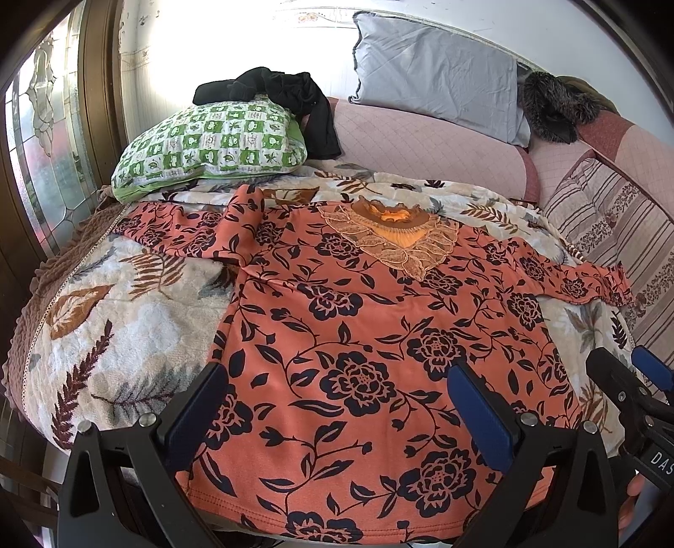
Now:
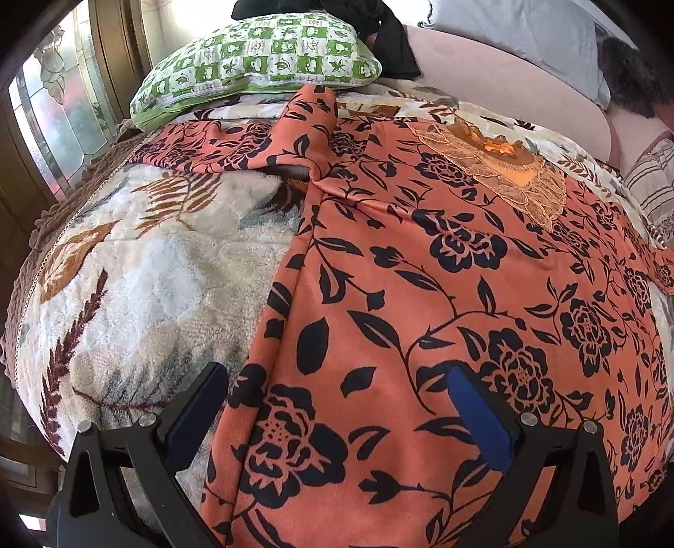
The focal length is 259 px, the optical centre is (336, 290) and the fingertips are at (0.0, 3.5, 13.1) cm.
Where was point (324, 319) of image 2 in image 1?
[242, 349]
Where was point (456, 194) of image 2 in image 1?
[341, 265]
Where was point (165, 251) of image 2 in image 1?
[154, 312]
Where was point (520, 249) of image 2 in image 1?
[374, 300]
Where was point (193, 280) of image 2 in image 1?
[173, 329]
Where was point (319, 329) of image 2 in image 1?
[240, 354]
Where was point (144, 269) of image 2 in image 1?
[141, 322]
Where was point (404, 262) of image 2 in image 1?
[289, 316]
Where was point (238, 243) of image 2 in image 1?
[197, 308]
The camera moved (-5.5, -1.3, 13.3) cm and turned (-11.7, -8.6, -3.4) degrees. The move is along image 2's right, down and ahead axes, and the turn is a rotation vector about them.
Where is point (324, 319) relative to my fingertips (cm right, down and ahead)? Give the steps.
In image 1: (242, 349)
Lens distortion: too large to triangulate
Depth by eye ≈ 15.3 cm
Right of the camera = (x − centre x) × depth / focal length = (324 − 336) × 15.3 / 259 = -0.7 cm
Down from the camera = (y − centre y) × depth / focal length = (319 − 290) × 15.3 / 259 = 1.7 cm
From the fingertips = (right, down, depth) − fingertips = (-0.7, 1.7, 15.3) − (0.0, 3.5, 13.1) = (-0.7, -1.8, 2.2) cm
Would closing now pinch that exact spot? no
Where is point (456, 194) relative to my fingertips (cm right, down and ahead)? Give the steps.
In image 1: (341, 265)
Lens distortion: too large to triangulate
Depth by eye ≈ 23.4 cm
Right of the camera ≈ 12.4 cm
Down from the camera ≈ -9.8 cm
From the fingertips = (right, down, depth) − fingertips = (12.4, -9.8, 23.4) − (0.0, 3.5, 13.1) = (12.4, -13.3, 10.3) cm
Would closing now pinch that exact spot? no
